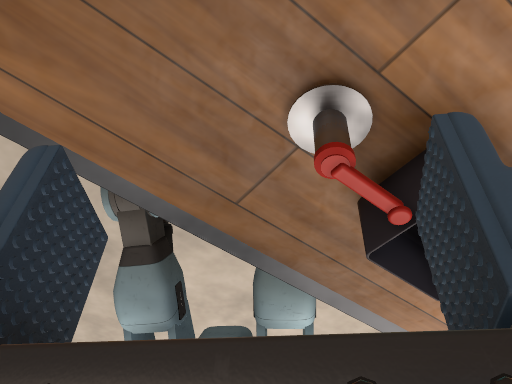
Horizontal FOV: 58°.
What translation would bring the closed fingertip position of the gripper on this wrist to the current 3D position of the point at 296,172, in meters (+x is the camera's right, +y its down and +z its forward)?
(0.051, -0.021, 0.426)

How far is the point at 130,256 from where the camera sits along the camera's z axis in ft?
3.44

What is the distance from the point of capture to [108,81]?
483 mm

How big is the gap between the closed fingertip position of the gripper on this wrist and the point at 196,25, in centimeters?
34.8

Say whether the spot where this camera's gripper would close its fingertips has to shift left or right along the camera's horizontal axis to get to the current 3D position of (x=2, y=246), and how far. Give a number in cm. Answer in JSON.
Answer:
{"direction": "left", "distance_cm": 5.1}

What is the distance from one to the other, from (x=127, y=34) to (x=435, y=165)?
1.320 feet

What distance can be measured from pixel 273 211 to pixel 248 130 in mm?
131

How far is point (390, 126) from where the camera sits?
50.7cm

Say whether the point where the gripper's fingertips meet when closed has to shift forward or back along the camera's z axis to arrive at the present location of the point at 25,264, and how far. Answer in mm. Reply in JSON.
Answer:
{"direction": "back", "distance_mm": 27}

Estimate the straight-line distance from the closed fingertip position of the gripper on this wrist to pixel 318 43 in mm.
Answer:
349

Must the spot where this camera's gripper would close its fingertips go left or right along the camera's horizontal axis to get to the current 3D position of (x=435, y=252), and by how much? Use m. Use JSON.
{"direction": "right", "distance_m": 0.047}

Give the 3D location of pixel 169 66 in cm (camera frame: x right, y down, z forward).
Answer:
(-8.7, -12.6, 46.8)

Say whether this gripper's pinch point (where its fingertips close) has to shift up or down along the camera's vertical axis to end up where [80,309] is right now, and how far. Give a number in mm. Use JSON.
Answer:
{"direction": "down", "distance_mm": 34}

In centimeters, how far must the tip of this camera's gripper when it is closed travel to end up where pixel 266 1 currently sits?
33.5

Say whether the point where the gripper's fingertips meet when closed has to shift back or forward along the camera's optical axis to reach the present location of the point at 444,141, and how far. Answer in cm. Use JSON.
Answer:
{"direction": "back", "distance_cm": 2.6}

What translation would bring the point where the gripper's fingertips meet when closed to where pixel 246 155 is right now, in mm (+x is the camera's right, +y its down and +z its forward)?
(-9, -40, 411)

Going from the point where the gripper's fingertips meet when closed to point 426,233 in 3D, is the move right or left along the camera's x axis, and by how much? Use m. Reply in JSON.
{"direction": "right", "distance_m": 0.048}

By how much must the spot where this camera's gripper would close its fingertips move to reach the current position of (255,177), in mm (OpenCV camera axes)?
(1, -15, 434)

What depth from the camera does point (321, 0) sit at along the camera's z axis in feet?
1.37

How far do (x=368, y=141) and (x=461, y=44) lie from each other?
0.442 feet
